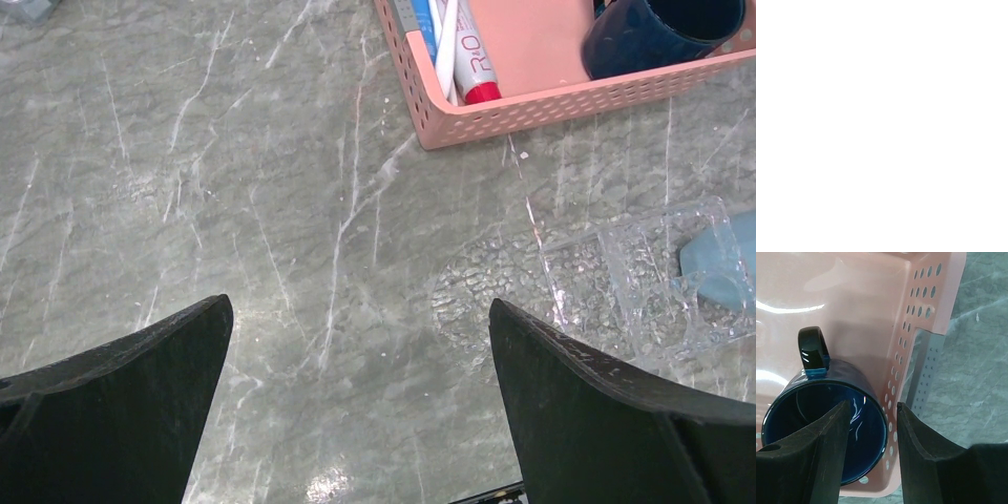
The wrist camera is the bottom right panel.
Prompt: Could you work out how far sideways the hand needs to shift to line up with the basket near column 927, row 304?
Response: 3.9 cm right

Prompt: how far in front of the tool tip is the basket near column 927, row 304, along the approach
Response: approx. 6.5 cm

